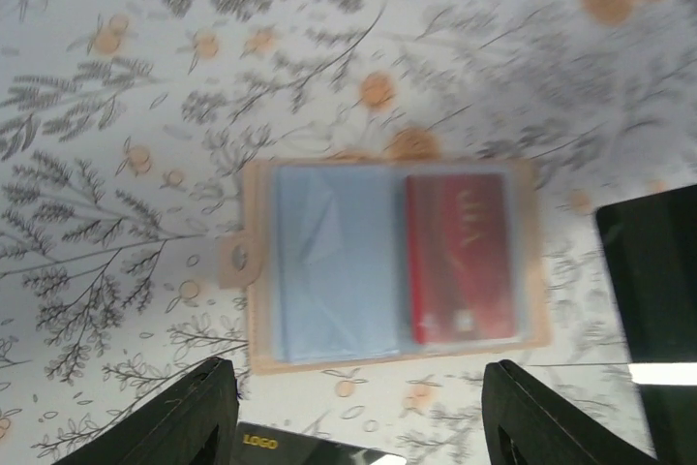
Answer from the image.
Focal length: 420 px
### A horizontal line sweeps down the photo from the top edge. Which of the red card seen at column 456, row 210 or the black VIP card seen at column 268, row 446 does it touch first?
the red card

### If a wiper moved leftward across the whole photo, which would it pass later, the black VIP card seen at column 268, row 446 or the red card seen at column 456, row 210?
the black VIP card

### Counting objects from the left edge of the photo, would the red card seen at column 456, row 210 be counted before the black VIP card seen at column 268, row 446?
no

